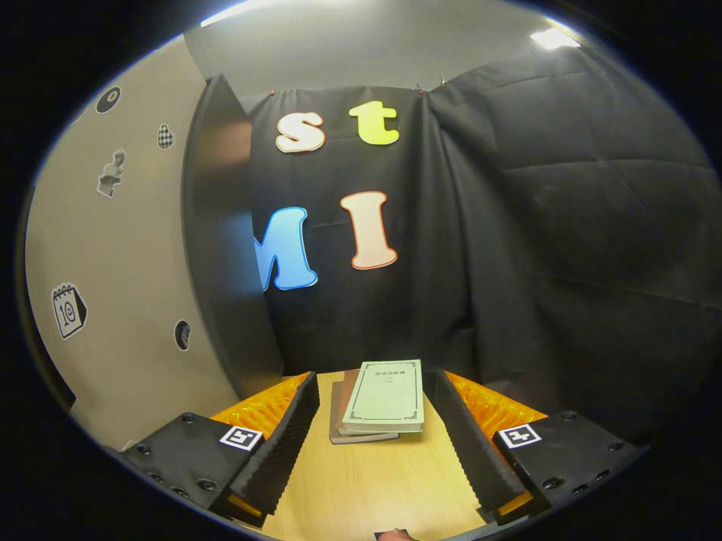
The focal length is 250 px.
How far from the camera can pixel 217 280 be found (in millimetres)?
352

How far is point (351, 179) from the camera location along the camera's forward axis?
80.2 centimetres

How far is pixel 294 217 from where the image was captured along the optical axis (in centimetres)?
76.4

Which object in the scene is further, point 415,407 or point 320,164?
point 320,164

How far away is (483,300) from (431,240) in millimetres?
294

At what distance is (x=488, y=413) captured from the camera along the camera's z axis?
0.081 metres

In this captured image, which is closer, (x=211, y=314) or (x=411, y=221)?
(x=211, y=314)

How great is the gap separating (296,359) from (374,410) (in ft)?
1.481

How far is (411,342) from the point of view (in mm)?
856

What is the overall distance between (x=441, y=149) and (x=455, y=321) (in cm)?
73.6

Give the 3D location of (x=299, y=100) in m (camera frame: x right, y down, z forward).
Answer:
(-0.276, -0.823, 0.760)

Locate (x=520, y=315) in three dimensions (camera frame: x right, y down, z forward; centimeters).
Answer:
(47.2, 15.0, 59.2)

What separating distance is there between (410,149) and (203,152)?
0.750 meters

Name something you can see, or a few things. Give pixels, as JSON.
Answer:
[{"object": "door", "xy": [127, 270]}]

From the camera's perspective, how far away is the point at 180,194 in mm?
252

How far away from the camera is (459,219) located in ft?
2.471

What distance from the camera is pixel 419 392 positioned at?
1.511 ft

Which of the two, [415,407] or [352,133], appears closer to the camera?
[415,407]
